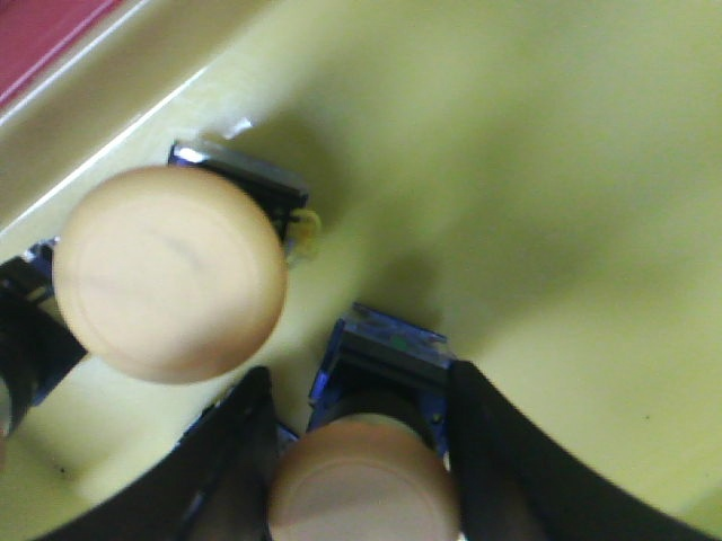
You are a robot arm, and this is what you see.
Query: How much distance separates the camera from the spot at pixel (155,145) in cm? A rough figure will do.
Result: Approx. 16 centimeters.
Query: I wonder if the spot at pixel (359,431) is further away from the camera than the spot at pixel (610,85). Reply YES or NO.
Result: NO.
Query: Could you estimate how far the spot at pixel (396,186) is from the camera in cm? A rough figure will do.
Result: Approx. 17 centimeters.
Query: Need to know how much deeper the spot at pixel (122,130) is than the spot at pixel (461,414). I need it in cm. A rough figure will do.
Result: Approx. 6 centimeters.
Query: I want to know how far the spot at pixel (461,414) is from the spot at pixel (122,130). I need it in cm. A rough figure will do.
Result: Approx. 12 centimeters.
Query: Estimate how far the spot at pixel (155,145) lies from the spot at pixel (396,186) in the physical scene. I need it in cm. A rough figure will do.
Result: Approx. 7 centimeters.
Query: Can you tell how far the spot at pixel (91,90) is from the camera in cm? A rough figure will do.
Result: Approx. 14 centimeters.
